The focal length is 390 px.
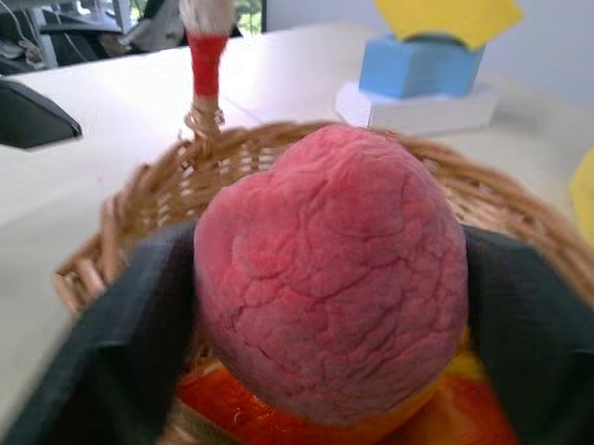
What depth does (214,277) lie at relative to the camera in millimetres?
73

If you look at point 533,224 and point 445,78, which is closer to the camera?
point 533,224

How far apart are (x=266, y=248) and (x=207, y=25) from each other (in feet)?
0.411

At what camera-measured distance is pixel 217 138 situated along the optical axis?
20.4 centimetres

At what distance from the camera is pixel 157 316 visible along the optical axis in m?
0.065

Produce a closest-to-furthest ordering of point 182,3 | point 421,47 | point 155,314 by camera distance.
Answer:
point 155,314
point 182,3
point 421,47

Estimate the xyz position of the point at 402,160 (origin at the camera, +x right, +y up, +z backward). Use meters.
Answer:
(0.020, 0.012, -0.074)

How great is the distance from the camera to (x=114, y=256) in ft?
0.400

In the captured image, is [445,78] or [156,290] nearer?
[156,290]

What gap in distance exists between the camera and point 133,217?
0.152 m

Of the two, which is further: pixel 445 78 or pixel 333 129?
pixel 445 78

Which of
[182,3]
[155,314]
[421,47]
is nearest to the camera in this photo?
[155,314]

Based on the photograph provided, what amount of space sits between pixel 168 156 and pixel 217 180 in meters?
0.038

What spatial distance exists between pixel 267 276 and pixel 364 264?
0.017 metres

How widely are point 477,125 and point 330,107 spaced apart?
16.7cm

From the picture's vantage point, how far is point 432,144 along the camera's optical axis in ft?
0.719

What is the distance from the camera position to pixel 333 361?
0.224 ft

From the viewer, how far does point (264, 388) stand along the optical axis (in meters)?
0.076

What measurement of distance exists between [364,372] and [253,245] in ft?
0.097

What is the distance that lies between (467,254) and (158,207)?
13.6cm

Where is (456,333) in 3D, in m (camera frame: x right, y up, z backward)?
(0.030, -0.021, -0.074)

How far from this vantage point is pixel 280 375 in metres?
0.072

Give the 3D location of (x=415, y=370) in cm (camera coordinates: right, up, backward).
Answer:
(2.1, -2.7, -7.0)
